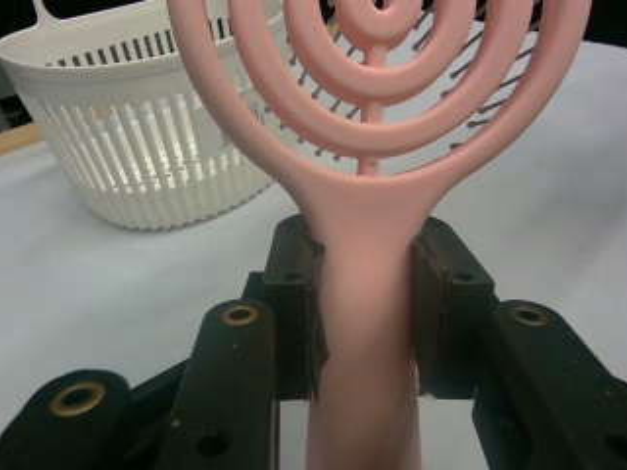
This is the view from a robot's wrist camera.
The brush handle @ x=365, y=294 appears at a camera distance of nine centimetres.
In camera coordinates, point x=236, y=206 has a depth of twenty-seven centimetres.
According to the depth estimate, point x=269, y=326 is seven centimetres from the camera.
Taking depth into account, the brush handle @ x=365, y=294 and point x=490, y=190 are twenty-two centimetres apart.
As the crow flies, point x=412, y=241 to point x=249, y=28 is five centimetres.
